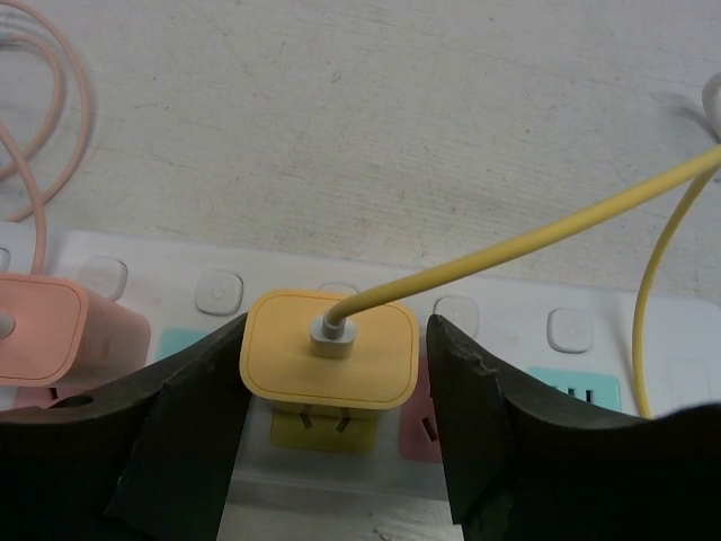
Identify which of the yellow charger plug and the pink charger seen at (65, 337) is farther from the gripper's fingertips.
Answer:
pink charger
Based on the image, should the gripper go left or right to approach the long white power strip?
Answer:
right
If the robot picked up the long white power strip and set it down at the yellow charger plug, would the object move farther from the camera or closer to the camera?
Answer:
closer
